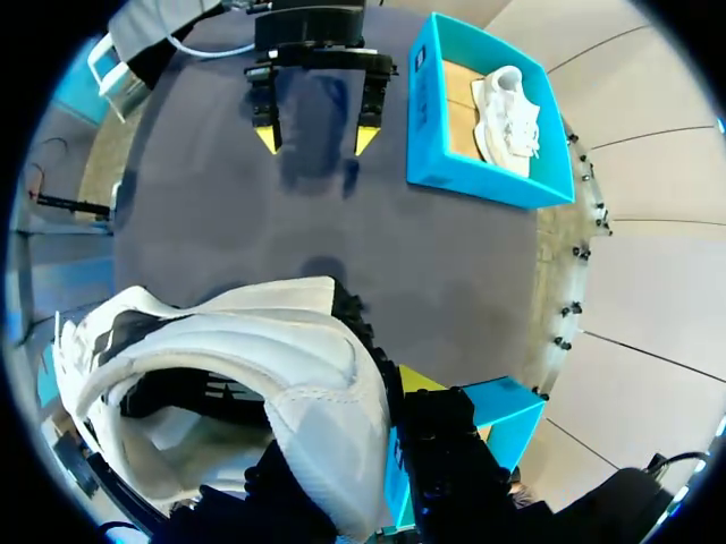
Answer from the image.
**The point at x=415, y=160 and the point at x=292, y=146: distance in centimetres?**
approximately 21.2 cm

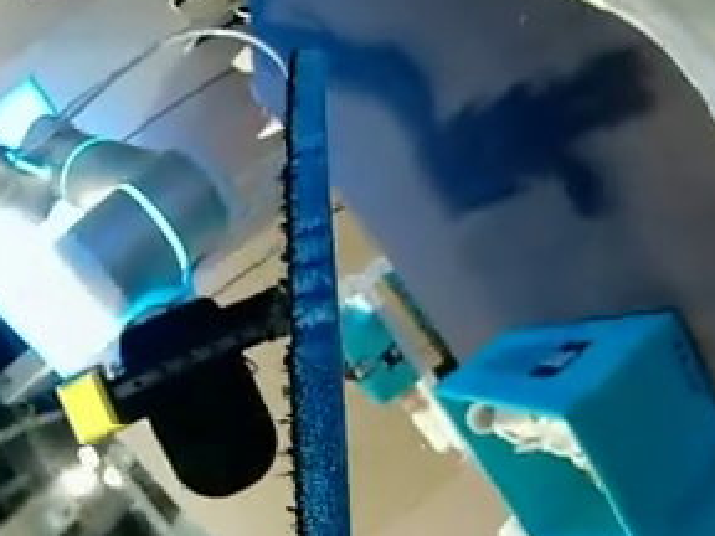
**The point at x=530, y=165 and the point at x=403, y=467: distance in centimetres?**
approximately 231.6 cm

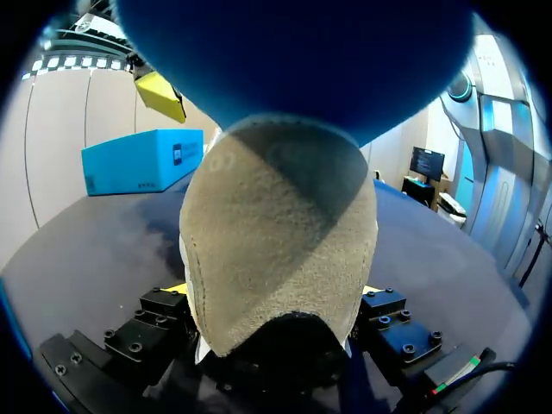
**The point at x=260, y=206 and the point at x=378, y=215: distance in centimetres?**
approximately 30.8 cm

